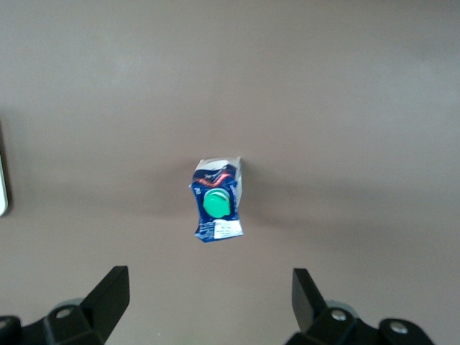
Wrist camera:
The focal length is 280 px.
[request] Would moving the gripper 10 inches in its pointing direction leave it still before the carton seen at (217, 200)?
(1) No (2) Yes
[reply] 1
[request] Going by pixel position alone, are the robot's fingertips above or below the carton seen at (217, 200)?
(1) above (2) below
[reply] 2
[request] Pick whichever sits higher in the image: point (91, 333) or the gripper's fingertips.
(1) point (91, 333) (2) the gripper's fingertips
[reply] 2
